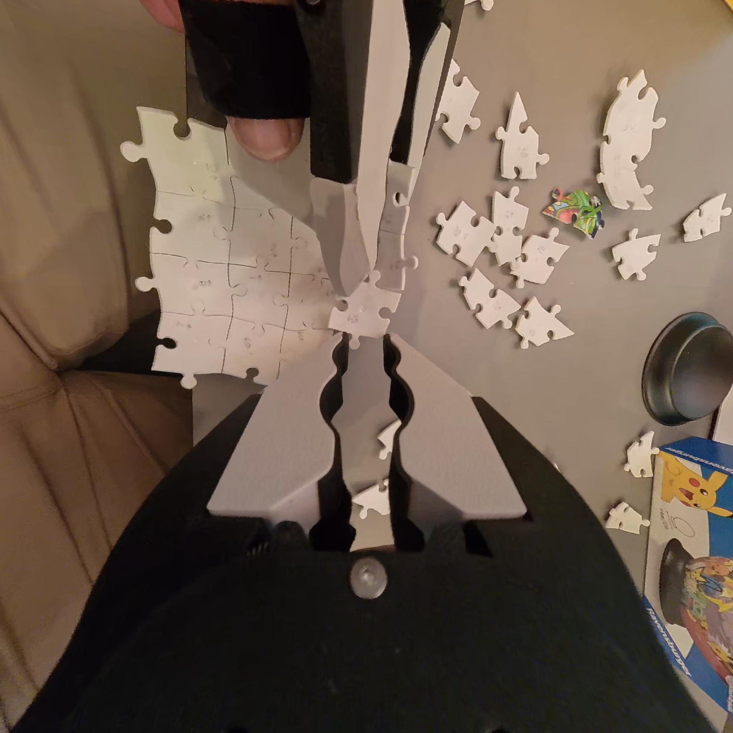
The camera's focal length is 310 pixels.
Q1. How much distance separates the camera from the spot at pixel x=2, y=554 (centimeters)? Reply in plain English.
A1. Roughly 15.7 cm from the viewpoint.

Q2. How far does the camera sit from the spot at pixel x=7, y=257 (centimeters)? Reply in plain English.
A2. It's roughly 16.0 cm from the lens.

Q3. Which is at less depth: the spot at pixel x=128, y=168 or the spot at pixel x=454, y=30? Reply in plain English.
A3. The spot at pixel x=454, y=30 is closer to the camera.

